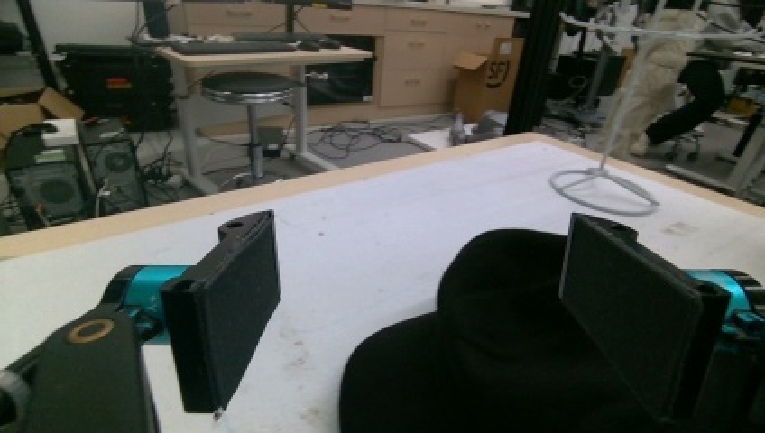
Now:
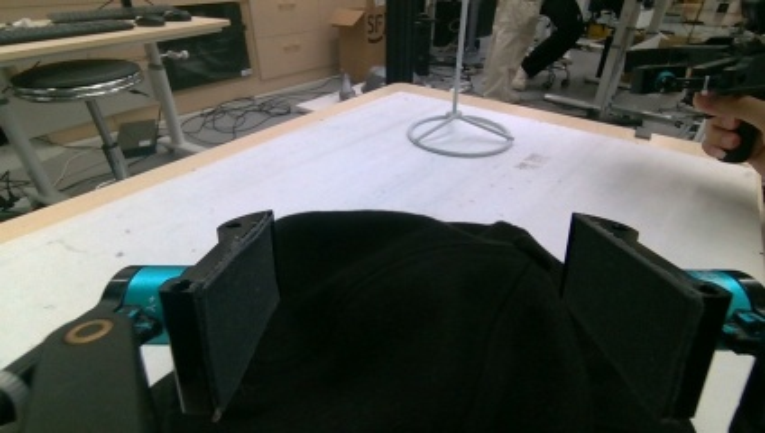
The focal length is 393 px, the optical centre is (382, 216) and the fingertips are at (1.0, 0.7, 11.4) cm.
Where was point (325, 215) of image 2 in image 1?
[531, 233]
